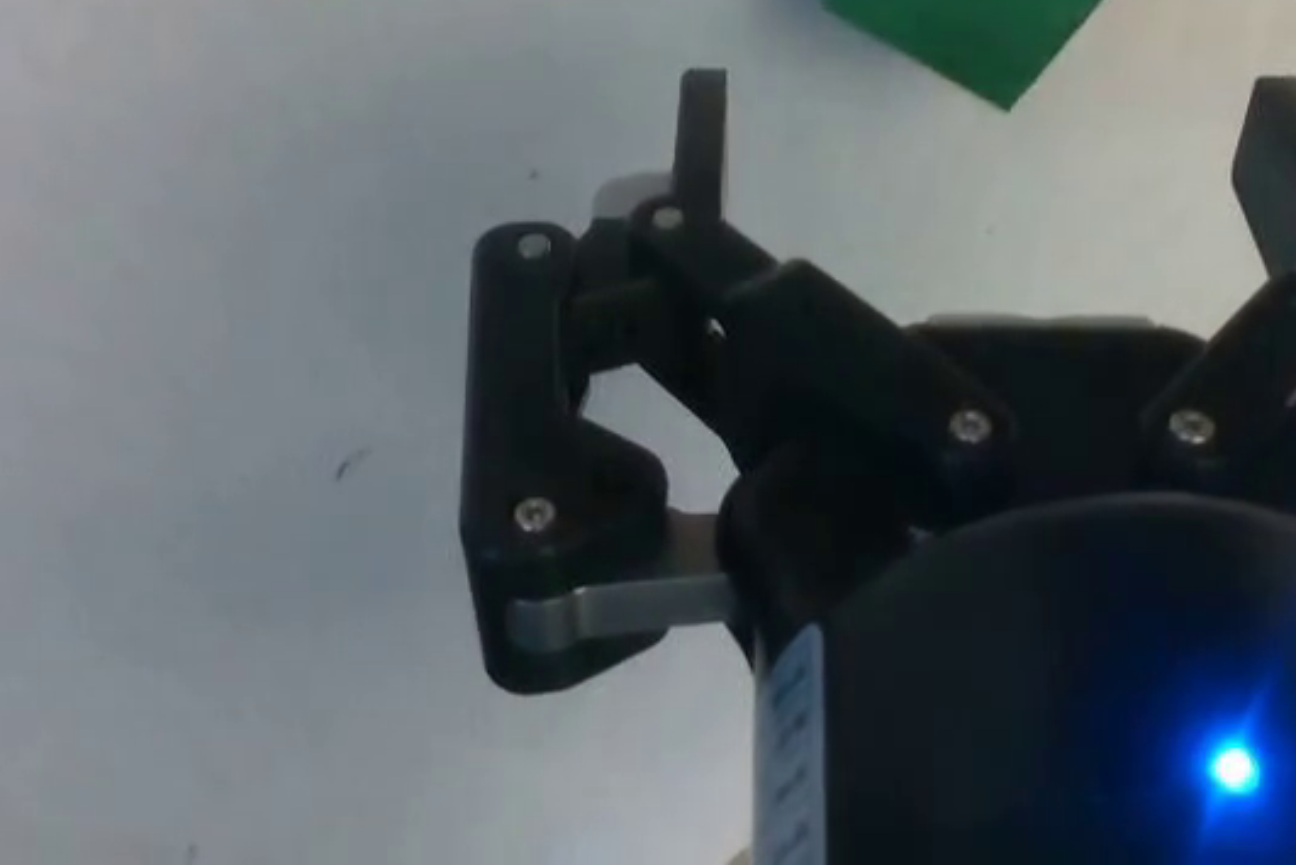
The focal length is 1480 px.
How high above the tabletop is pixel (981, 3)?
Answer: Its height is 51 millimetres.
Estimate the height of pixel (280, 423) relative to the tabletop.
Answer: Its height is 0 millimetres.
